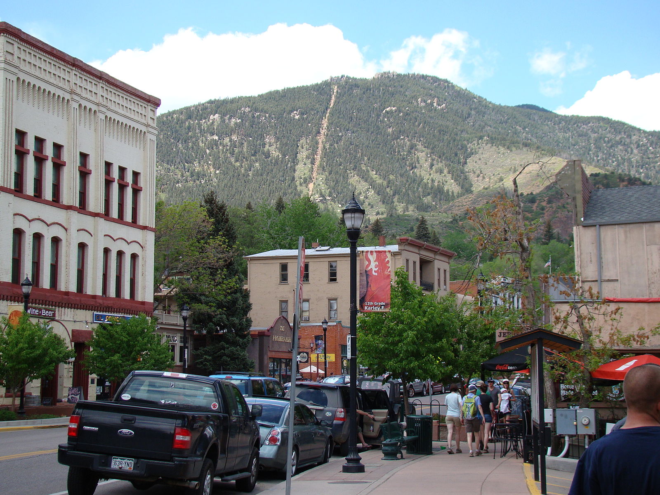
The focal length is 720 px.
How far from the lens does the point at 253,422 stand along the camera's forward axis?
1225cm

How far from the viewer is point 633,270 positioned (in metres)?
25.0

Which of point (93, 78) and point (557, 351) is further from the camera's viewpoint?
point (93, 78)

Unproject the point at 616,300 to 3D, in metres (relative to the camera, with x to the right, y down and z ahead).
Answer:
(7.23, 1.35, 18.23)

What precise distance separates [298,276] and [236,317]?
4122cm

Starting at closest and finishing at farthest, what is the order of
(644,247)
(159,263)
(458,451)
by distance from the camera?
(458,451)
(644,247)
(159,263)

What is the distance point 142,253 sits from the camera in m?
40.6

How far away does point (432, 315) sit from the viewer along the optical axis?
23.7m

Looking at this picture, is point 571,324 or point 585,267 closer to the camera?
point 571,324

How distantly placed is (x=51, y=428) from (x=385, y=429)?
47.3 feet

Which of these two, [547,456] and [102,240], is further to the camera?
[102,240]

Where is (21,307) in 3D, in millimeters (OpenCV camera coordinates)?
(-13152, 2574, 30766)

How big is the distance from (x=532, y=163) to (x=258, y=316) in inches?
1770

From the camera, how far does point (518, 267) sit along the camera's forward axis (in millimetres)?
17344

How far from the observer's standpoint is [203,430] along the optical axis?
9.80m

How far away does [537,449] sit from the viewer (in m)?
12.8

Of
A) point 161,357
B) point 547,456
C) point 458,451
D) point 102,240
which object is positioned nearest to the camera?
point 547,456

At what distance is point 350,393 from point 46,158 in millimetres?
22879

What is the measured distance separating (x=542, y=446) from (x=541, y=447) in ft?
0.15

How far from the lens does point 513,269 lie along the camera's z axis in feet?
58.0

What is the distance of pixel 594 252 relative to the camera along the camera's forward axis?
2561cm

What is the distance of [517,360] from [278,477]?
27.0 feet

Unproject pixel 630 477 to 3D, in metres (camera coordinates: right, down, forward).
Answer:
(1.64, 1.25, 3.93)
